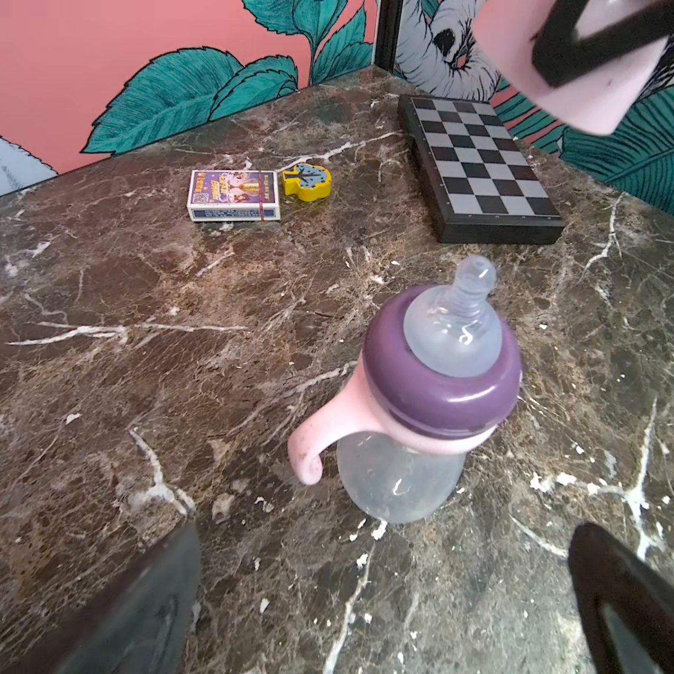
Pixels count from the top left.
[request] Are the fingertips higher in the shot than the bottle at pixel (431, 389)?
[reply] No.
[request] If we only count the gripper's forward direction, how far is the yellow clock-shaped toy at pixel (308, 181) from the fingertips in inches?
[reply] 15.3in.
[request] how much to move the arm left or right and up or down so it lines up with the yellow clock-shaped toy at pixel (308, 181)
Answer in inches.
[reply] Left by 3.2in, up by 1.3in.
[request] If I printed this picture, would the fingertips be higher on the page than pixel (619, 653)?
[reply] Yes.
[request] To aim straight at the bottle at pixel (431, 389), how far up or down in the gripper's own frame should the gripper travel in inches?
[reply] Up by 0.3in.
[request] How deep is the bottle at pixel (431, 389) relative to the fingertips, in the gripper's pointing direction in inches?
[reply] 2.0in.
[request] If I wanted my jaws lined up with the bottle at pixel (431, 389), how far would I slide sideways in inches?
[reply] Right by 0.7in.
